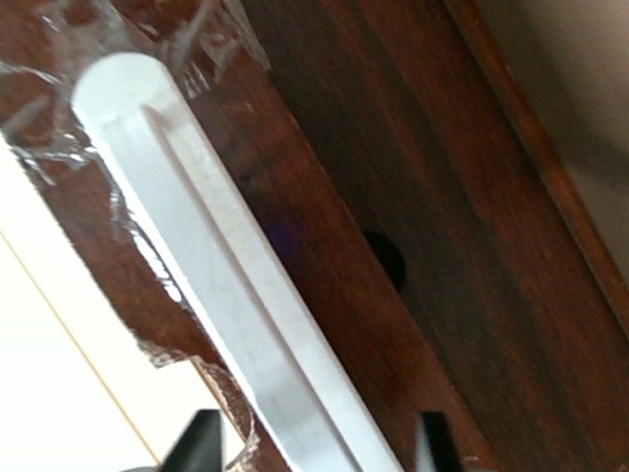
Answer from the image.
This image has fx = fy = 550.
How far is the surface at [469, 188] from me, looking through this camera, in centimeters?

28 cm, roughly.

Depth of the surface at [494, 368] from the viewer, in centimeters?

Depth: 30 cm.

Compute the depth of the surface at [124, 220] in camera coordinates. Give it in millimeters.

Around 195 mm.

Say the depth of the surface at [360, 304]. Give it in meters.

About 0.19 m.

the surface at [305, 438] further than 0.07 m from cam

Yes

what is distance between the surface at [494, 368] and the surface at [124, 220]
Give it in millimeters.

Looks like 207 mm.

